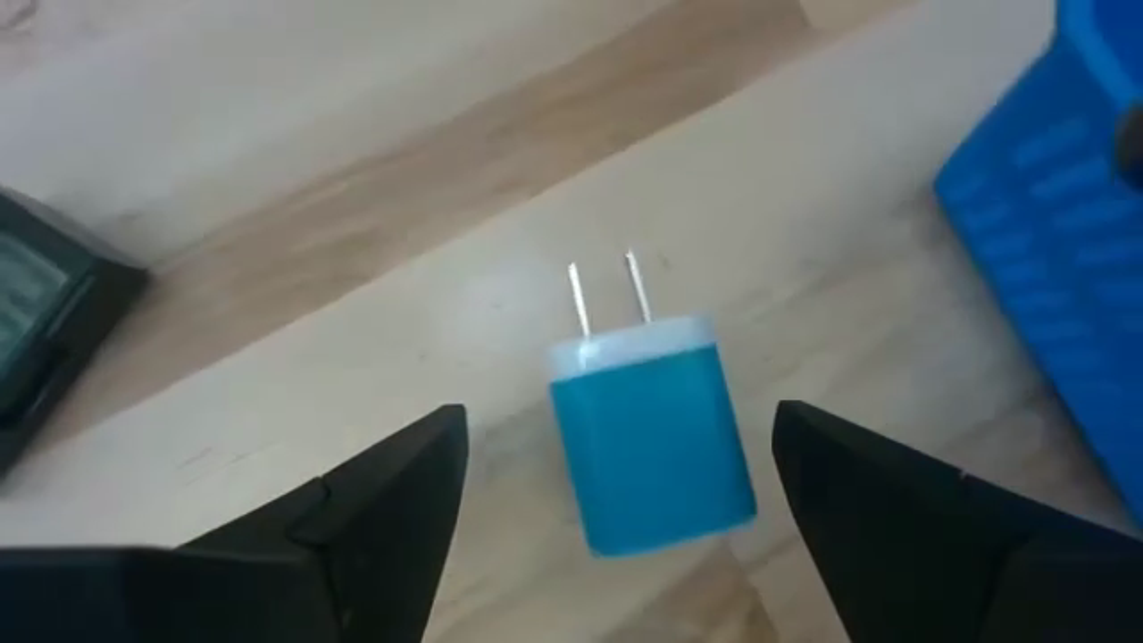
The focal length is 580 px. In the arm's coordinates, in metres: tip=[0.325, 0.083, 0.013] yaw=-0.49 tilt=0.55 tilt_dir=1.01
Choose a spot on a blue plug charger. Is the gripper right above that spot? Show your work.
Blue plug charger: pixel (652, 438)
Going straight down, the gripper lands at: (629, 428)
Offset right in the image ≈ 0.003 m
Offset up in the image ≈ -0.002 m
Image right, in the arm's axes = (cos(yaw), sin(yaw)) = (cos(-0.49), sin(-0.49)) = (0.882, -0.471)
Image up, in the arm's axes = (-sin(yaw), cos(yaw)) = (0.471, 0.882)
Move = offset right · image right + offset up · image up = 0.003 · (0.882, -0.471) + (-0.002) · (0.471, 0.882) = (0.002, -0.003) m
New position = tip + move = (0.325, 0.083) + (0.002, -0.003) = (0.327, 0.080) m
Distance to move = √(0.002² + (-0.003)²) = 0.004 m
Lined up (within 0.02 m)? 0.004 < 0.02, so yes
